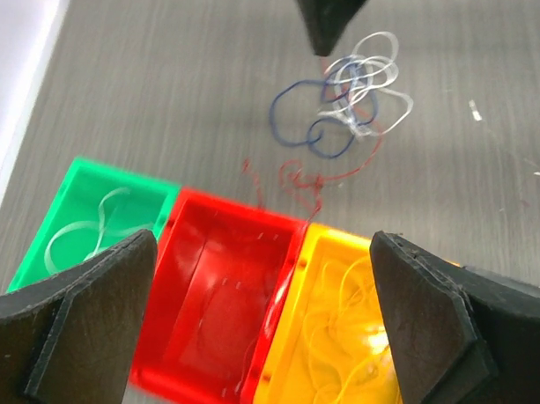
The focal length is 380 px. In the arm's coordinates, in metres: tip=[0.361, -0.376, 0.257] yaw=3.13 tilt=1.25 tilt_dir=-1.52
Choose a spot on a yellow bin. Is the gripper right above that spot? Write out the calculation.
Yellow bin: pixel (329, 364)
Where the gripper would land: (319, 299)
Offset right in the picture ≈ 0.007 m
Offset up in the picture ≈ -0.058 m
Picture right, in the arm's axes = (cos(yaw), sin(yaw)) = (cos(3.13), sin(3.13)) = (-1.000, 0.012)
Picture up, in the arm's axes = (-sin(yaw), cos(yaw)) = (-0.012, -1.000)
Move = offset right × picture right + offset up × picture up = 0.007 × (-1.000, 0.012) + (-0.058) × (-0.012, -1.000) = (-0.006, 0.058) m
Target = tip + move = (0.361, -0.376) + (-0.006, 0.058) = (0.355, -0.318) m
Length of the move = √((-0.006)² + 0.058²) = 0.058 m
Lined up (within 0.02 m)? 0.058 ≥ 0.02, so no
